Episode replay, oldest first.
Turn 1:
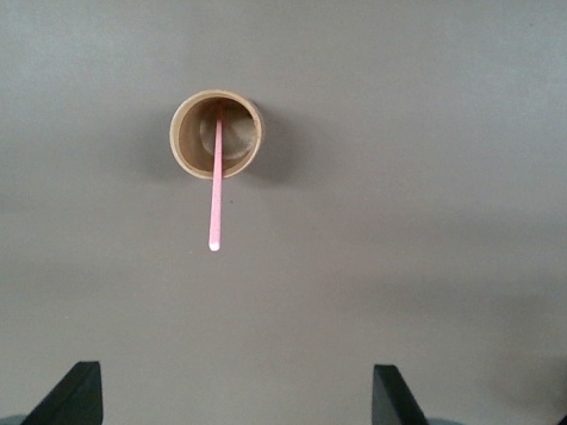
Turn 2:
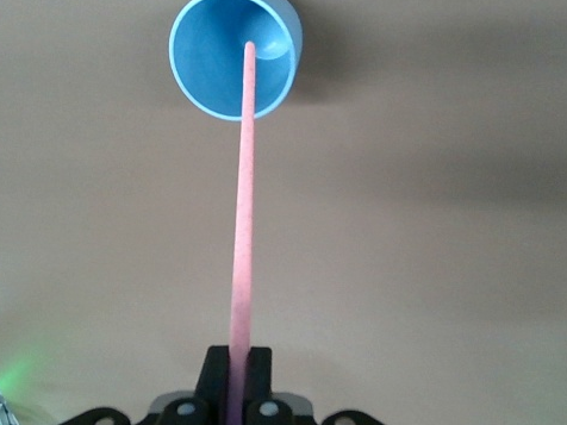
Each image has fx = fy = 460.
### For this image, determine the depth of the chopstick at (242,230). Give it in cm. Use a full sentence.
Measured from the camera, the chopstick at (242,230) is 17.3 cm away.

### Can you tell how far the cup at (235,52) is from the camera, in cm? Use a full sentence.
From where the picture was taken, the cup at (235,52) is about 34.7 cm away.

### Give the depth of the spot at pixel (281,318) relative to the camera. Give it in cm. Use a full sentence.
From where the picture was taken, the spot at pixel (281,318) is about 52.3 cm away.

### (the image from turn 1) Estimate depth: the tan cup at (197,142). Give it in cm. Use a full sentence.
The camera depth at the tan cup at (197,142) is 49.2 cm.

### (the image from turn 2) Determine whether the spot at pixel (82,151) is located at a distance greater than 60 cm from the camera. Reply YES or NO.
NO.

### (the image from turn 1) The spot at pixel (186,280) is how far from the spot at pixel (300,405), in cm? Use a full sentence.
The actual distance between the spot at pixel (300,405) and the spot at pixel (186,280) is close to 22.5 cm.

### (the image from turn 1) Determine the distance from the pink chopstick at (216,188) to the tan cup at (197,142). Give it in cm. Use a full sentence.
The distance from the pink chopstick at (216,188) to the tan cup at (197,142) is 12.4 cm.

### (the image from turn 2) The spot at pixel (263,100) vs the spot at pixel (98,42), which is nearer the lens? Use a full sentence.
Comparing how far the spot at pixel (263,100) and the spot at pixel (98,42) are from the camera, the nearer is the spot at pixel (263,100).

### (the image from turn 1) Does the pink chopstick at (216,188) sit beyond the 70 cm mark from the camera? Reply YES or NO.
NO.

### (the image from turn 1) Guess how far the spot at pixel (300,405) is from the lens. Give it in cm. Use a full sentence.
Looking through the camera, the spot at pixel (300,405) is about 60.8 cm away.

